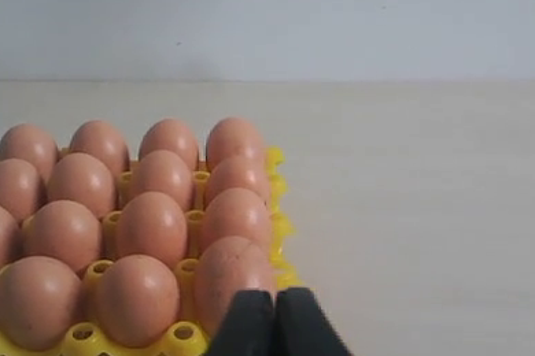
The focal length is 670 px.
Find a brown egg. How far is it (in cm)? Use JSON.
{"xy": [39, 293], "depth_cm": 32.9}
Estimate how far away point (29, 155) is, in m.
0.451
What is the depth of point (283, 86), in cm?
70.0
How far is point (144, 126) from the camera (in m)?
0.627
